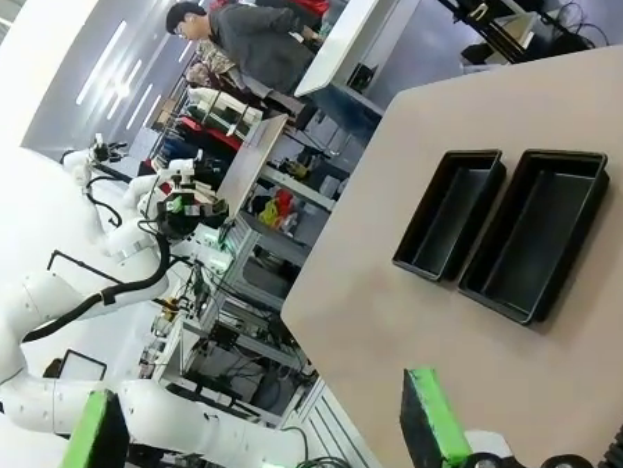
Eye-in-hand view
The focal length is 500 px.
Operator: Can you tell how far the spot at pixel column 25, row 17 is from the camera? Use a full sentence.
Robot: The distance from the camera to the spot at pixel column 25, row 17 is 11.1 ft.
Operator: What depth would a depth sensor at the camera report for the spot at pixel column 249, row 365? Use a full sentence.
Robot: Seen from the camera, the spot at pixel column 249, row 365 lies at a depth of 10.7 ft.
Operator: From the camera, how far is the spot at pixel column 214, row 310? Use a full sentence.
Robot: Relative to the camera, the spot at pixel column 214, row 310 sits at a depth of 8.4 ft.
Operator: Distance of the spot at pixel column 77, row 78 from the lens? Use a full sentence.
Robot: The spot at pixel column 77, row 78 appears at a camera distance of 13.6 ft.
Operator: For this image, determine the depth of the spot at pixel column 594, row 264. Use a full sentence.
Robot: The depth at the spot at pixel column 594, row 264 is 1.4 ft.
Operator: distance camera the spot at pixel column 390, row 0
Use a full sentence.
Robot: From the viewpoint of this photo, the spot at pixel column 390, row 0 is 6.2 ft away.
